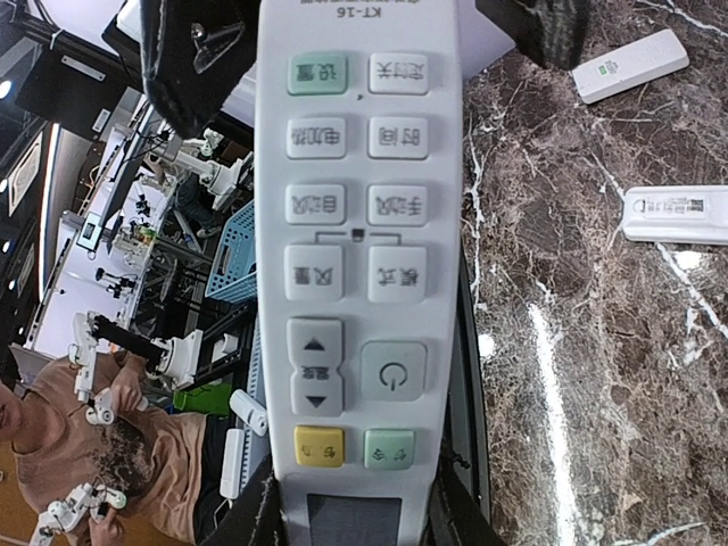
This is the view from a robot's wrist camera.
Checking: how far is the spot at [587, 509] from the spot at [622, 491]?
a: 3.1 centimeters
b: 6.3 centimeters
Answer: a
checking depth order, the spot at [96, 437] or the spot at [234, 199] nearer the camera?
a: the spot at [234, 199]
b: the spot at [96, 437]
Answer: b
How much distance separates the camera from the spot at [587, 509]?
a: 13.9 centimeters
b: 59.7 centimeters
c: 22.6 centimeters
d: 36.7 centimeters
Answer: c
